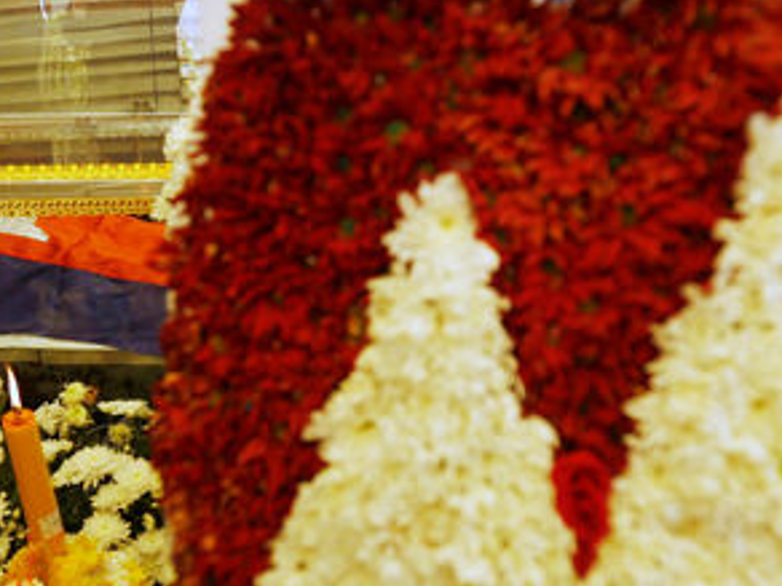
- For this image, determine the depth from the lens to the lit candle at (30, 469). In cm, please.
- 137.4 centimeters or so.
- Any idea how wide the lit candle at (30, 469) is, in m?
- 0.038 meters or so.
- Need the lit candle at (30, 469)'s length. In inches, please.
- I'd guess 8.2 inches.
